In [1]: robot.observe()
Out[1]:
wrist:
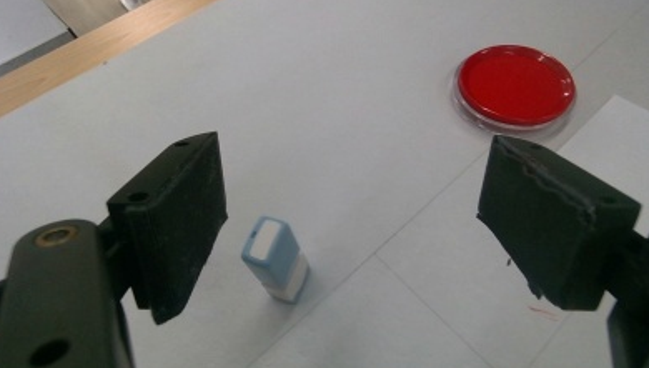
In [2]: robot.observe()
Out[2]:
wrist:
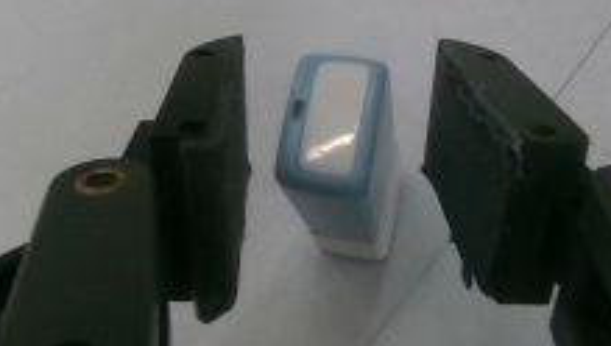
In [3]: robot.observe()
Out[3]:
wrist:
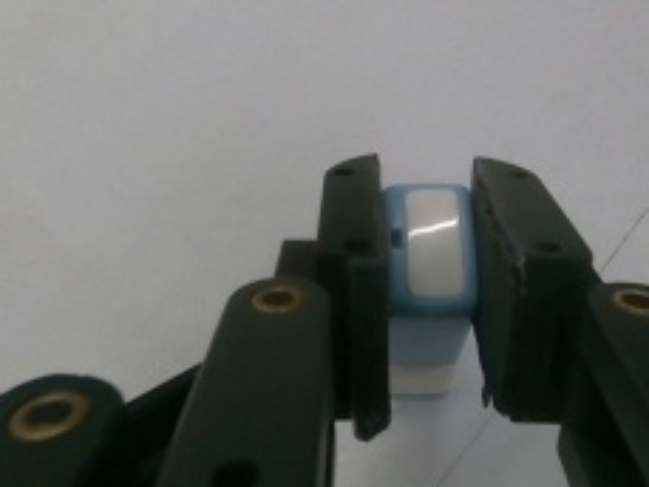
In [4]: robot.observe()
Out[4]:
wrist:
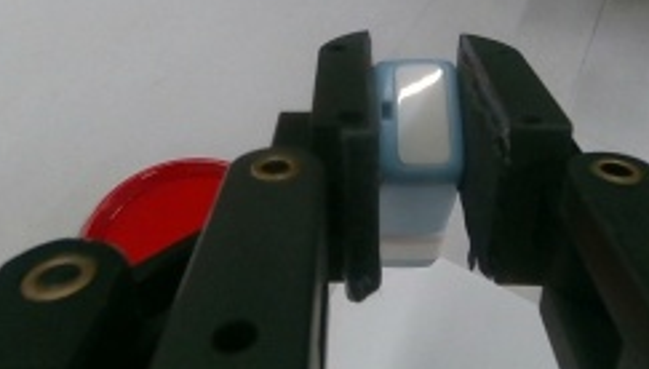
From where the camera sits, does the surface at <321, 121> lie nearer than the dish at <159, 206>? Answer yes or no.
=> Yes.
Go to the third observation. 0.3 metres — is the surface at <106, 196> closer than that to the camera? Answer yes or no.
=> Yes.
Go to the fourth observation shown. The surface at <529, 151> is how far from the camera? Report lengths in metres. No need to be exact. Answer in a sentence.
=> Seen from the camera, the surface at <529, 151> lies at a depth of 0.08 metres.
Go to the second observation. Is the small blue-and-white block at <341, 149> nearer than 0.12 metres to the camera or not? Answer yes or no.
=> Yes.
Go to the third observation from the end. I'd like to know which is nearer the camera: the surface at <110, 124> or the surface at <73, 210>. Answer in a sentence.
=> Between the surface at <110, 124> and the surface at <73, 210>, the lens is nearest to the surface at <73, 210>.
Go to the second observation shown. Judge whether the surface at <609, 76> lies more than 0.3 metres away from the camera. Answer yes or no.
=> No.
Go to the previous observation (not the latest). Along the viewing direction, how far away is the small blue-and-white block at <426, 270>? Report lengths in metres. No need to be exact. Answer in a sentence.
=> Measured from the camera, the small blue-and-white block at <426, 270> is 0.10 metres away.
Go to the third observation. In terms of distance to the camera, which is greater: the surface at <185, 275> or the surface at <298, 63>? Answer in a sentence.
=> As for the surface at <185, 275> and the surface at <298, 63>, the farther away is the surface at <298, 63>.
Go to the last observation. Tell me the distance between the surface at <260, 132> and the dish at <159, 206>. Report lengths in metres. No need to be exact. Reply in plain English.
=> Straight-line distance, the surface at <260, 132> to the dish at <159, 206>: 0.06 metres.
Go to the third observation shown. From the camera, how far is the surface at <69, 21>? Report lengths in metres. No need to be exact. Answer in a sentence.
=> The z-distance from the camera to the surface at <69, 21> is 0.24 metres.
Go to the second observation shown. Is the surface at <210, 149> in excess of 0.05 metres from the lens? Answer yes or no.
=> Yes.
